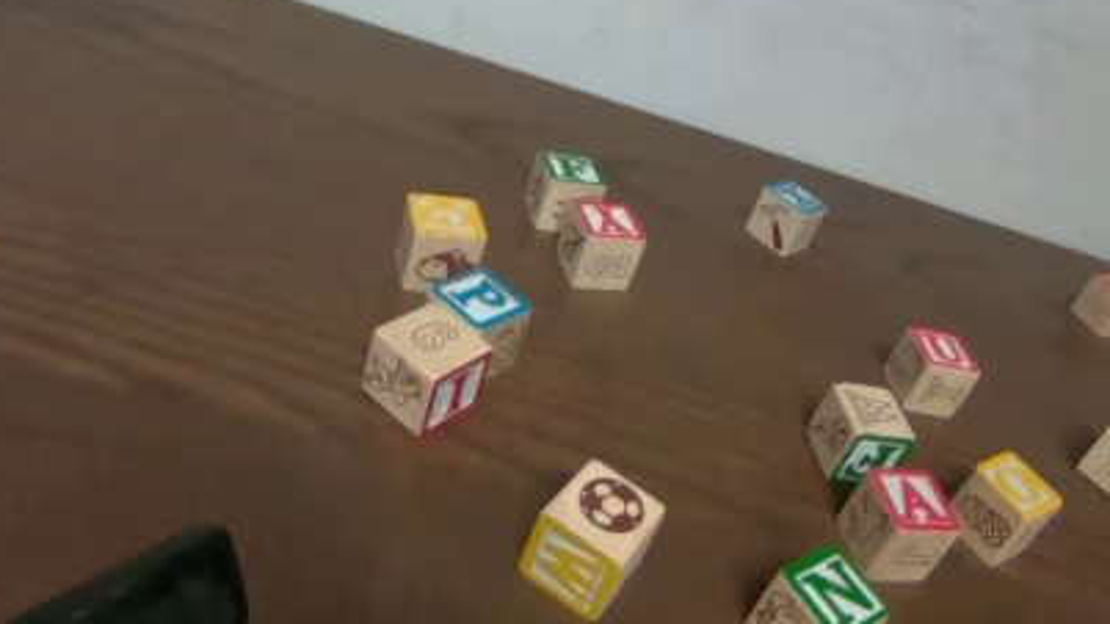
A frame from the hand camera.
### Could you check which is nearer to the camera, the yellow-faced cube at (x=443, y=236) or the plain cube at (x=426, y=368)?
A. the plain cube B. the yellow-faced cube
A

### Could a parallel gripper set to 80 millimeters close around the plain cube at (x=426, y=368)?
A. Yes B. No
A

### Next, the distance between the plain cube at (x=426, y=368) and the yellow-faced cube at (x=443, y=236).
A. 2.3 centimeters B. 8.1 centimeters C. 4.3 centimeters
B

